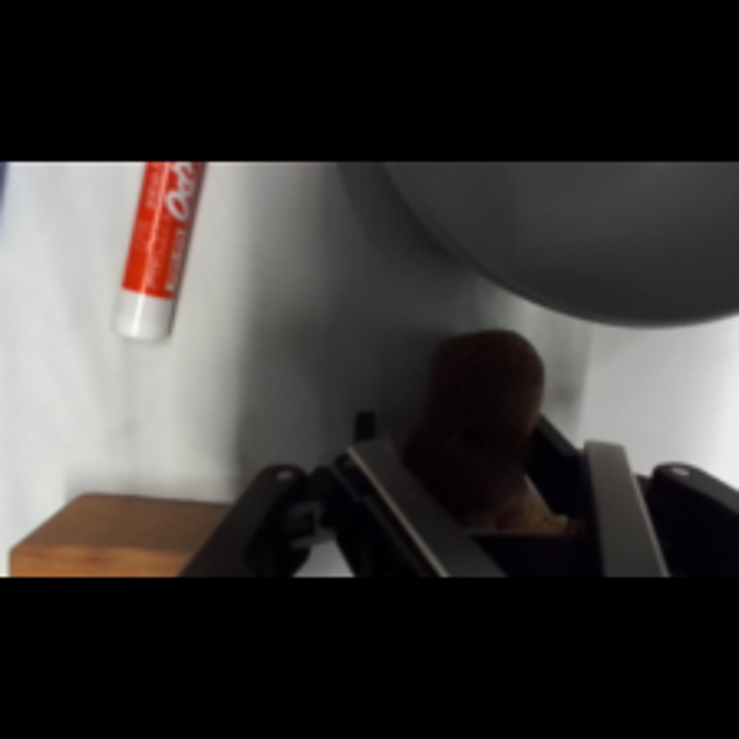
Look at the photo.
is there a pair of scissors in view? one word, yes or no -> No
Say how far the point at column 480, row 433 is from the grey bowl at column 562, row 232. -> 0.088 metres
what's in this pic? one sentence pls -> A gripper's jaws around a dark brown fuzzy object on a white surface, with a red and white tube, a grey round dish and a wooden block nearby.
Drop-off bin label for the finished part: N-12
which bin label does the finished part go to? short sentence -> The finished part goes to bin N-12.
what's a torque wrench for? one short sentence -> It tightens a bolt or nut to a set torque.
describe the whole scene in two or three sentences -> A wrist camera looks down at a white surface, with black and grey gripper jaws at the bottom around a dark brown, soft-looking object. A big grey bowl-like dish sits at the upper right and a red tube with a white cap at the upper left. Part of a wooden block shows at the lower left, and there are black bars above and below the image.
